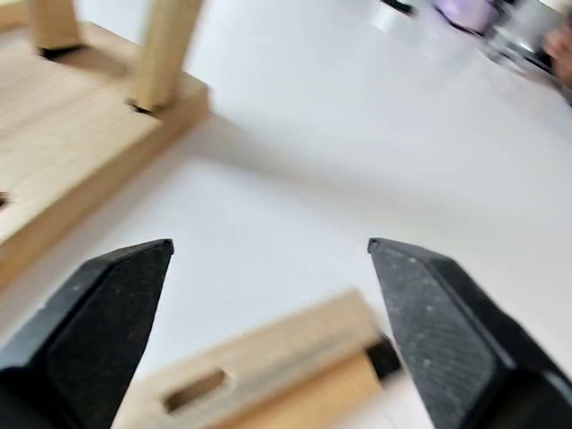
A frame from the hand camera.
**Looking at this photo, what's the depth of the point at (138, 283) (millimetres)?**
Looks like 78 millimetres.

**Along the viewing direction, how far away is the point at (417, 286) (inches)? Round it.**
That's 3 inches.

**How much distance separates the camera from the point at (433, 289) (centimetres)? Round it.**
Somewhere near 6 centimetres.

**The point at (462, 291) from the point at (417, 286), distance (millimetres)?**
Close to 12 millimetres.

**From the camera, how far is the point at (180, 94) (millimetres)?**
It's roughly 200 millimetres from the lens.

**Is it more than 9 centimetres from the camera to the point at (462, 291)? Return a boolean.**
False

